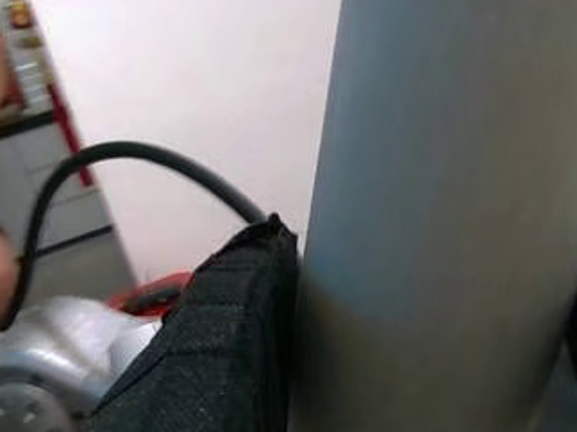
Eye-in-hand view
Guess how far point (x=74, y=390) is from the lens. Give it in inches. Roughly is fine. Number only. 10
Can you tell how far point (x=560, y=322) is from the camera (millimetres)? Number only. 84
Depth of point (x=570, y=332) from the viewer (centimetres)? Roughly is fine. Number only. 9
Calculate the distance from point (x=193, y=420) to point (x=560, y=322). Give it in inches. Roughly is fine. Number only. 2
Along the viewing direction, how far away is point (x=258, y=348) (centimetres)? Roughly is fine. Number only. 8
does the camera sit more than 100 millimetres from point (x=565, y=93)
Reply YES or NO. NO
